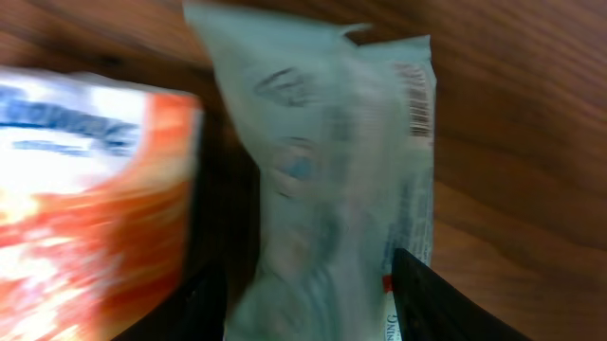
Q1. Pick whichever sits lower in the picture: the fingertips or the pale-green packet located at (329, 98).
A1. The fingertips

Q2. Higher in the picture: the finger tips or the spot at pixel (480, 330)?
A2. The finger tips

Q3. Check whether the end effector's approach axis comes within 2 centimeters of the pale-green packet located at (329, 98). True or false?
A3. False

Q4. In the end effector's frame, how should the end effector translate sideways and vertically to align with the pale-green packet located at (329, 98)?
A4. Right: 0.009 meters and up: 0.050 meters

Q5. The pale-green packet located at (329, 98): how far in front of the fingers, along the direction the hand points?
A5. 0.031 meters

